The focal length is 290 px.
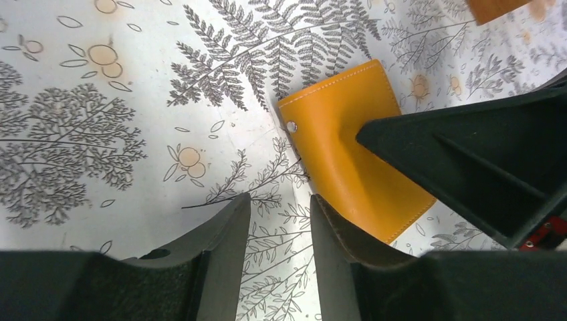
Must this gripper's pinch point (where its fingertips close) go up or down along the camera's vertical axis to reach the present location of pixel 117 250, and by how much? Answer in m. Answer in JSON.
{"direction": "down", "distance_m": 0.020}

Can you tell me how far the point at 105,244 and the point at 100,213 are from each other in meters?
0.014

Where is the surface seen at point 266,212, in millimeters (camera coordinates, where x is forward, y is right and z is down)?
(159, -10, 27)

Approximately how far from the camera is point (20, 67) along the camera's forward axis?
11.7cm

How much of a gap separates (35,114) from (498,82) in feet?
1.153

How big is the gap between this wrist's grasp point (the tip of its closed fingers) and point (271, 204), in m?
0.013

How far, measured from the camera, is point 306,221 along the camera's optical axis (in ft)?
0.557

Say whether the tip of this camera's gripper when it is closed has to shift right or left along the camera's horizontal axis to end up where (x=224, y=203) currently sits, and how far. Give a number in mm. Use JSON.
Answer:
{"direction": "left", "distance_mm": 29}

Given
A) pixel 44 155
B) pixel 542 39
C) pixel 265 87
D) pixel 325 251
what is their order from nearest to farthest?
pixel 325 251 < pixel 44 155 < pixel 265 87 < pixel 542 39

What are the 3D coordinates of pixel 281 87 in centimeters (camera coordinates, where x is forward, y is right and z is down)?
(17.0, -0.2, -4.5)

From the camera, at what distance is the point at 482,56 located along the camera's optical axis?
10.47 inches

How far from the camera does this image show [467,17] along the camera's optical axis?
0.853 ft

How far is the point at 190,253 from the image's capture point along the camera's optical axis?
0.075 m

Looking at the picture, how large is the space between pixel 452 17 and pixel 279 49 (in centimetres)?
18.1

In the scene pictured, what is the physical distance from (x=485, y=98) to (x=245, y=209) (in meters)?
0.255

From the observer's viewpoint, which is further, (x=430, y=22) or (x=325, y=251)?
(x=430, y=22)

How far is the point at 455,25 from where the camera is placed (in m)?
0.251

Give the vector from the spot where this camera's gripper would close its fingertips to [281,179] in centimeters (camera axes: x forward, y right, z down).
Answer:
(1.5, 0.0, -1.0)

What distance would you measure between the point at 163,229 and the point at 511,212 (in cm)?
15.5

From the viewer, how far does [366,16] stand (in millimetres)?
204

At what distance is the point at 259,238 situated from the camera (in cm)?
15.6

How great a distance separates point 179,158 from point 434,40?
0.735ft

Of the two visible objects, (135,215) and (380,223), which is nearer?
(135,215)

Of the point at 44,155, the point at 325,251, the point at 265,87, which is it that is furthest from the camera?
the point at 265,87

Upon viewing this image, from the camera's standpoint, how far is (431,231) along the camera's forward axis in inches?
8.58

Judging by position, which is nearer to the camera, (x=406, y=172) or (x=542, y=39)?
(x=406, y=172)

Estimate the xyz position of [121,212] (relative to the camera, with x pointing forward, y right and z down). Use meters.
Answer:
(0.129, -0.074, 0.022)
